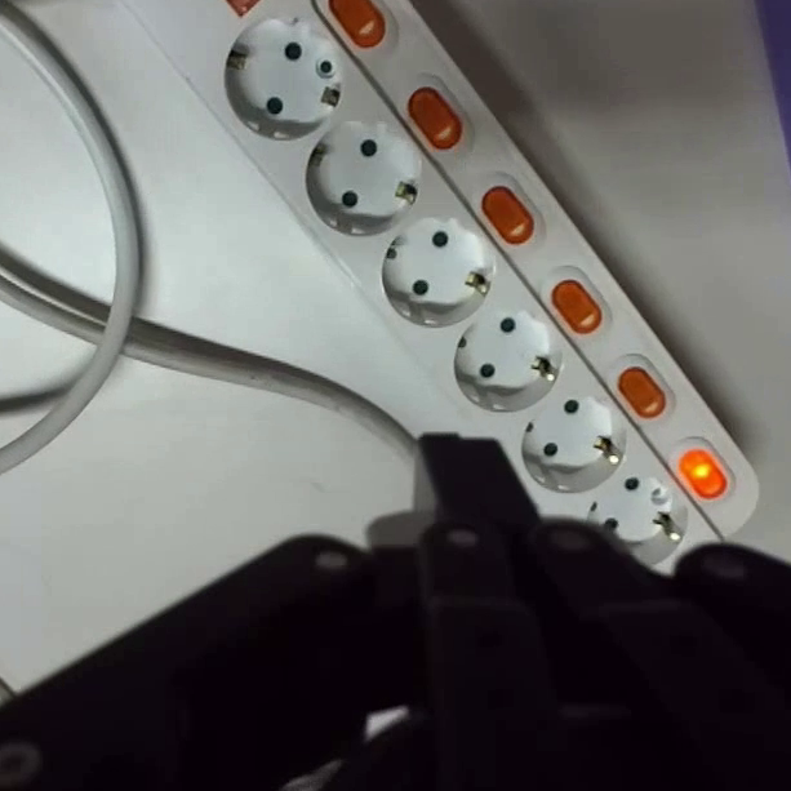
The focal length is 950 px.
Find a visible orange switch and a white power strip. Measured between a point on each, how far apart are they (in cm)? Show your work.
Visible orange switch: at (355, 10), depth ≈ 30.8 cm
White power strip: at (269, 4), depth ≈ 30.5 cm
Gap in the image plane ≈ 2.8 cm
Depth gap = 30.8 - 30.5 = 0.3 cm
Straight-line distance = sqrt(gap in the image plane^2 + depth gap^2) = sqrt(2.8^2 + 0.3^2) = 2.8 cm
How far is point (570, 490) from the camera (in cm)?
36.3
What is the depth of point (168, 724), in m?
0.09
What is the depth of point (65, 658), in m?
0.43
